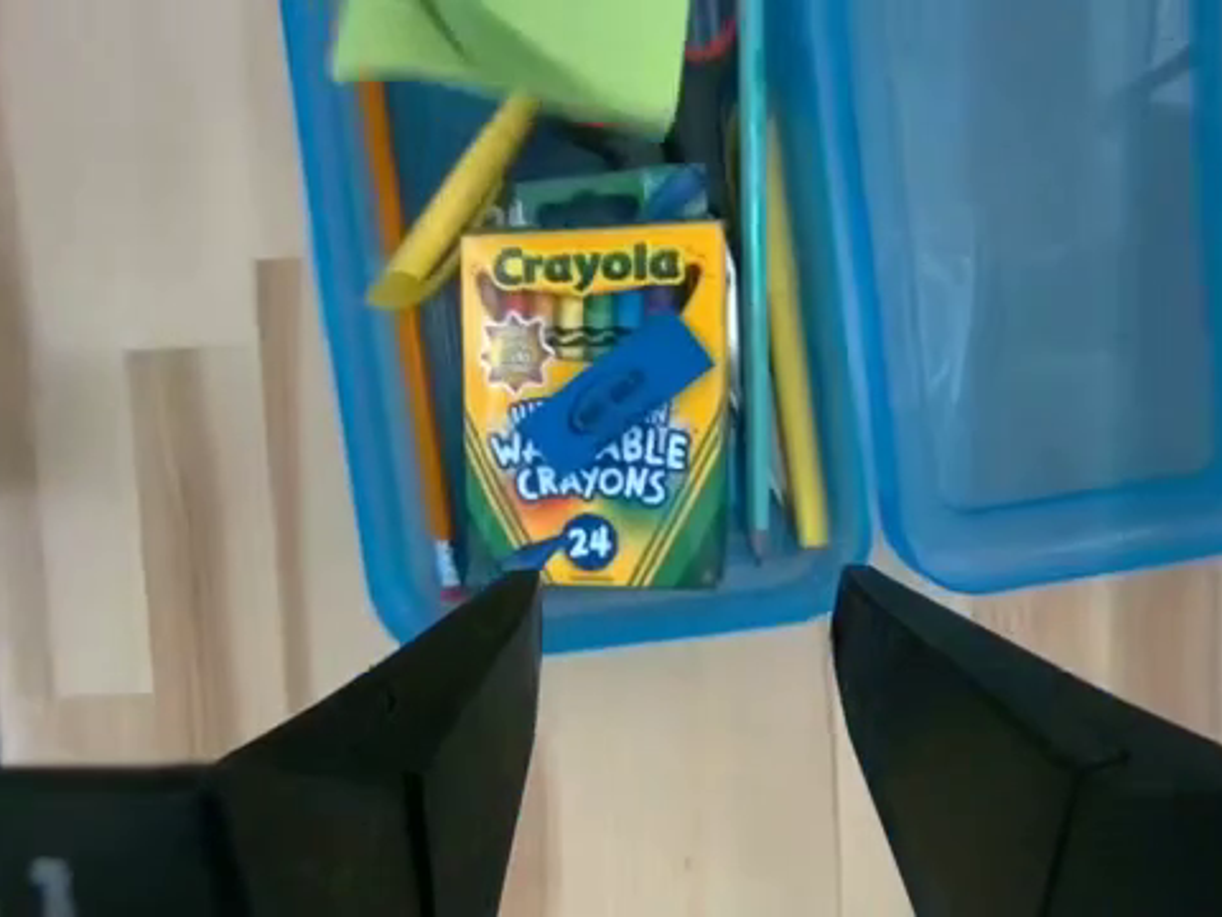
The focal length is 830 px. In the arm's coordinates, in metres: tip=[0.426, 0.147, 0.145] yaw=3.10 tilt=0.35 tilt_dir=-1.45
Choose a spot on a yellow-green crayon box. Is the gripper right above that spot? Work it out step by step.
Yellow-green crayon box: pixel (640, 490)
Where the gripper would land: (674, 522)
Error right in the picture ≈ -0.009 m
Error up in the picture ≈ 0.009 m
Picture right, in the arm's axes = (cos(yaw), sin(yaw)) = (cos(3.10), sin(3.10)) = (-0.999, 0.042)
Picture up, in the arm's axes = (-sin(yaw), cos(yaw)) = (-0.042, -0.999)
Move = error right × picture right + error up × picture up = -0.009 × (-0.999, 0.042) + 0.009 × (-0.042, -0.999) = (0.009, -0.009) m
Target = tip + move = (0.426, 0.147) + (0.009, -0.009) = (0.435, 0.138) m
Distance to move = √(0.009² + (-0.009)²) = 0.013 m
Lined up (within 0.02 m)? 0.013 < 0.02, so yes
